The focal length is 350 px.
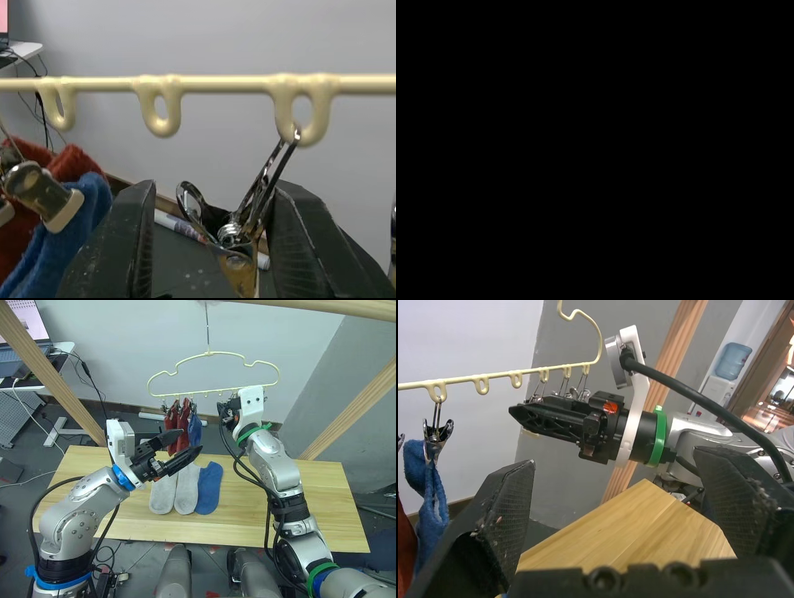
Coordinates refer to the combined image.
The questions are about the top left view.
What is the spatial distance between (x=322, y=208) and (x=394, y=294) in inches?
0.87

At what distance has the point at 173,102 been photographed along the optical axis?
0.093 m

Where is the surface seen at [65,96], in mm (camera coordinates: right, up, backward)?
(-40, 16, -104)

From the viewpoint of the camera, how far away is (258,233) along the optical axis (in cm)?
9.8

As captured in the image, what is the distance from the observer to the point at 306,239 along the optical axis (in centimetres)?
7.2

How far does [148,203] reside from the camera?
0.284ft

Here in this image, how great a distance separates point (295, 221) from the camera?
3.08 inches

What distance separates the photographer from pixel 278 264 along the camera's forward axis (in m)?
0.089

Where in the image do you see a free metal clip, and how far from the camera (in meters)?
(240, 247), 0.099 meters

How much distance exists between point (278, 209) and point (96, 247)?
45 mm

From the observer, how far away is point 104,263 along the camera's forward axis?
6.4 centimetres

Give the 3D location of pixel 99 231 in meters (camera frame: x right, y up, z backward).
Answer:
(-0.021, -0.017, -0.073)

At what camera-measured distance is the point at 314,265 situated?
0.067 metres
